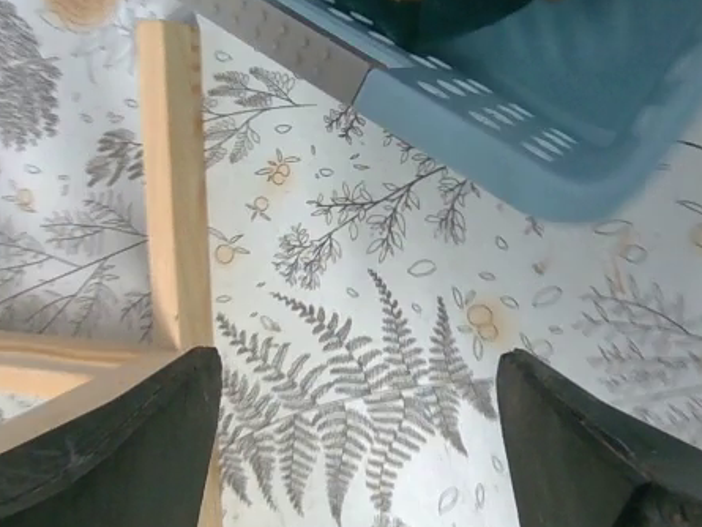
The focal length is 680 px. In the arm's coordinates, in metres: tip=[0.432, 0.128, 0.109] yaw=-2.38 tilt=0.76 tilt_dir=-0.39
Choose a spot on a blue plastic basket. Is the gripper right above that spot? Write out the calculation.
Blue plastic basket: at (570, 70)
Going straight down, the gripper lands at: (465, 279)
Error right in the image ≈ 0.034 m
Error up in the image ≈ 0.070 m
Image right, in the arm's axes = (cos(yaw), sin(yaw)) = (cos(-2.38), sin(-2.38)) = (-0.724, -0.690)
Image up, in the arm's axes = (-sin(yaw), cos(yaw)) = (0.690, -0.724)
Move = error right · image right + error up · image up = 0.034 · (-0.724, -0.690) + 0.070 · (0.690, -0.724) = (0.024, -0.074) m
Target = tip + move = (0.432, 0.128) + (0.024, -0.074) = (0.456, 0.054) m
Length of the move = √(0.024² + (-0.074)²) = 0.078 m
Lined up (within 0.02 m)? 0.078 ≥ 0.02, so no
